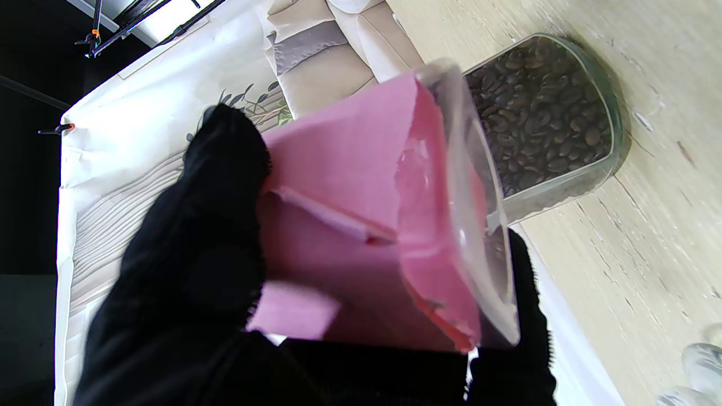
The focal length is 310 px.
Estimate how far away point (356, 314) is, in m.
0.080
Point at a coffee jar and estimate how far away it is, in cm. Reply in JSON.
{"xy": [542, 95], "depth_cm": 17.5}
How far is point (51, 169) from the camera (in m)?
2.222
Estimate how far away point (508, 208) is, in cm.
19.8
